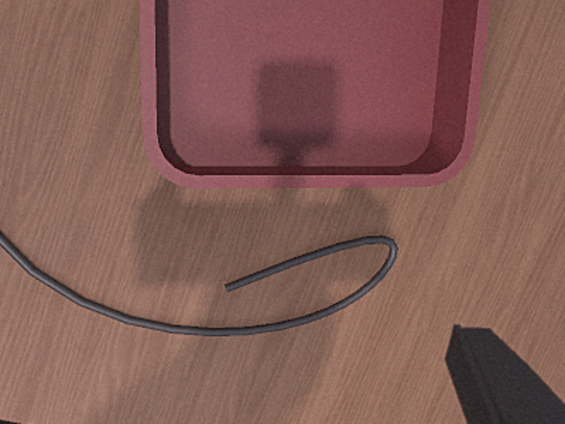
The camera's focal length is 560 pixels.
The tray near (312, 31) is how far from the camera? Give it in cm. 36.1 centimeters
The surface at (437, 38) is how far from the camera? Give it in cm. 38.2 centimeters
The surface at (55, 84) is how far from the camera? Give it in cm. 33.3 centimeters
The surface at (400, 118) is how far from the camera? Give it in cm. 38.8 centimeters
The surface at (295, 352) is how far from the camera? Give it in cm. 41.0 centimeters
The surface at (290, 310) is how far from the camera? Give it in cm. 40.2 centimeters
